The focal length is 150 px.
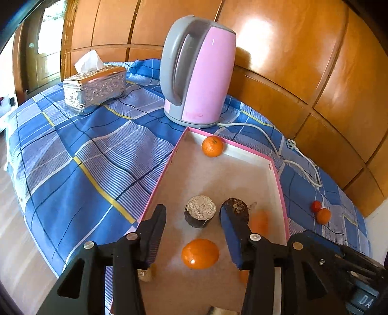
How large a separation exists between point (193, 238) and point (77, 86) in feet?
1.252

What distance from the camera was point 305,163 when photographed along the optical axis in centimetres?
36.8

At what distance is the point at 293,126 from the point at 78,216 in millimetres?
581

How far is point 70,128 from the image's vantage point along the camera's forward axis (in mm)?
241

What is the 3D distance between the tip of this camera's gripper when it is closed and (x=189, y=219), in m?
0.040

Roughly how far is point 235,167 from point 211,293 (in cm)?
21.1

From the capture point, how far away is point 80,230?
4.92 inches

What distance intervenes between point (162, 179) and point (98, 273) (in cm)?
14.0

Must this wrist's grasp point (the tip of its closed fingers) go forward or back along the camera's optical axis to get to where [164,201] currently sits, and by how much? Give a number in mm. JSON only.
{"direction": "forward", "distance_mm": 50}

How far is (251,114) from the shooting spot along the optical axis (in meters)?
0.427

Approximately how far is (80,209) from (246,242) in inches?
7.20

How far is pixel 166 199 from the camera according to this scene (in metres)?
0.184

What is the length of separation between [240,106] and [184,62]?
0.266 metres

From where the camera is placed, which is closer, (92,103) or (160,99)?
(92,103)

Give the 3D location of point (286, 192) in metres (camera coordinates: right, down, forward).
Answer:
(0.200, 0.050, 0.270)

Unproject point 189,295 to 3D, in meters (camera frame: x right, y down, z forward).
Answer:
(-0.004, 0.131, 0.113)

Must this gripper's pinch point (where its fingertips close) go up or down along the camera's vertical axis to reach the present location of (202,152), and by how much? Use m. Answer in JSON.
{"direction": "up", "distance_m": 0.064}

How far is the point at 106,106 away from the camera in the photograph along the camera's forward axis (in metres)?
0.323

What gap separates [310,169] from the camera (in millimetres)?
363

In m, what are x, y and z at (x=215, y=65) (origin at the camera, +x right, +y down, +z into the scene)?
(0.043, -0.196, 0.230)

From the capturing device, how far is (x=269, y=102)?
15.59 inches

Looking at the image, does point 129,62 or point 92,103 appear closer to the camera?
point 92,103

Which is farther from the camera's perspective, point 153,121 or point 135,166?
point 153,121

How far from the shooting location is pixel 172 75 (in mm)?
206

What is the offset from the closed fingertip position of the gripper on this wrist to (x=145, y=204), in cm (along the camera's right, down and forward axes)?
(-5.8, 0.9, 4.2)

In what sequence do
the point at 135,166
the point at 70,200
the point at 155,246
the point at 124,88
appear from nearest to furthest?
the point at 155,246
the point at 70,200
the point at 135,166
the point at 124,88

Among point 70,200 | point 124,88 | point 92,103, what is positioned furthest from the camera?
point 124,88
